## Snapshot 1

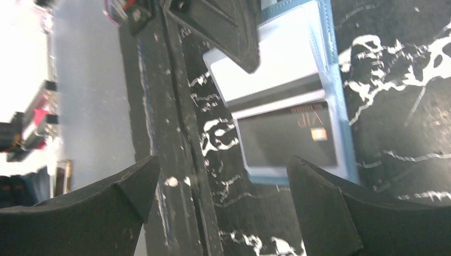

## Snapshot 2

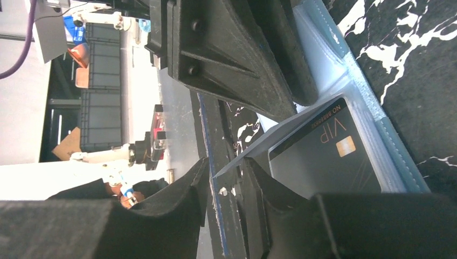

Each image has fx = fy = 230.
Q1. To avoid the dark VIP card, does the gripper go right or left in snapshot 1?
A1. Left.

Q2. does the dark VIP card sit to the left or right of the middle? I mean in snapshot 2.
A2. Right.

